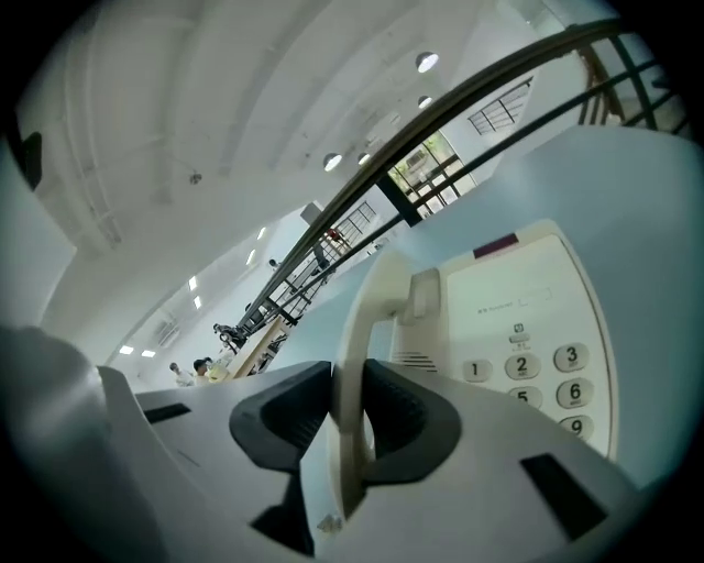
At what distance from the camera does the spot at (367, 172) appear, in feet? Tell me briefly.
2 feet, roughly.

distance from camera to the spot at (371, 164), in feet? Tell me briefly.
Roughly 2 feet.

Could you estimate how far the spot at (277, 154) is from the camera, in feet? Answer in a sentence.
The depth is 12 feet.

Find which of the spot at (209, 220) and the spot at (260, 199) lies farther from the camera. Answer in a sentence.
The spot at (260, 199) is further away.

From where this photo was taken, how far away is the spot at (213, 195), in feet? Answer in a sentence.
It's about 9 feet away.

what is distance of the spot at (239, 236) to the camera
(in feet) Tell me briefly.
Estimated at 11 feet.

